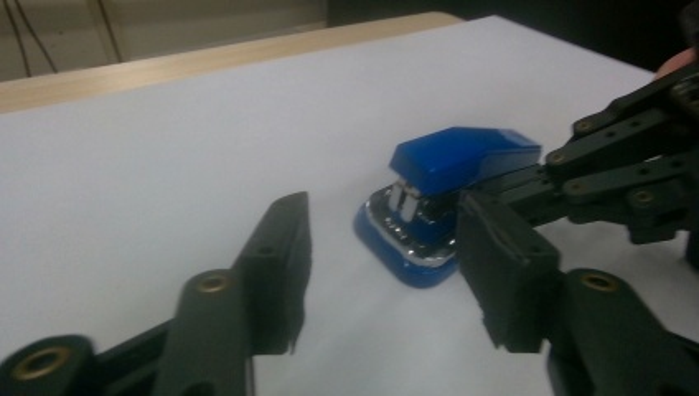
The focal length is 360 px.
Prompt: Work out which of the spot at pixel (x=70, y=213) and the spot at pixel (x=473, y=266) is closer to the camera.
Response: spot at pixel (x=473, y=266)

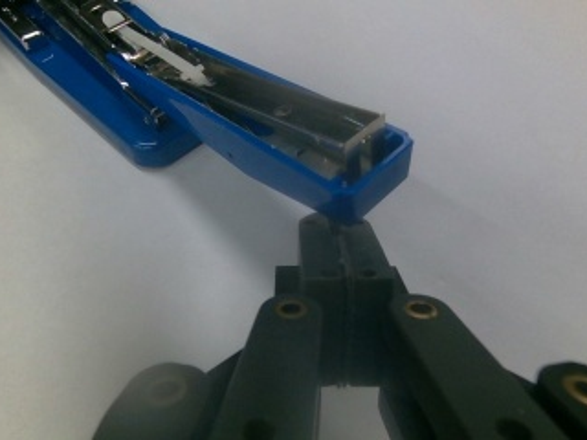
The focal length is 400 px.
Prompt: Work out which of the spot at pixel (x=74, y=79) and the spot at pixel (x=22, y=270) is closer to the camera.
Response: spot at pixel (x=22, y=270)

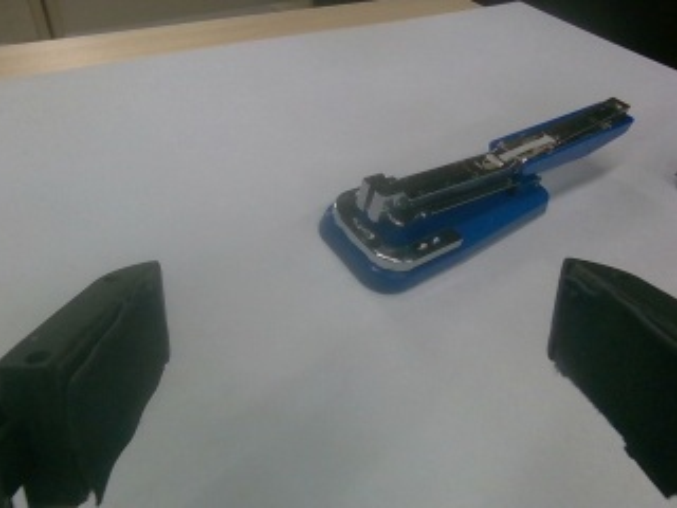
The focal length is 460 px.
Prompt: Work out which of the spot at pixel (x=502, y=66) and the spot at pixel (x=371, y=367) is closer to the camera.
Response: spot at pixel (x=371, y=367)

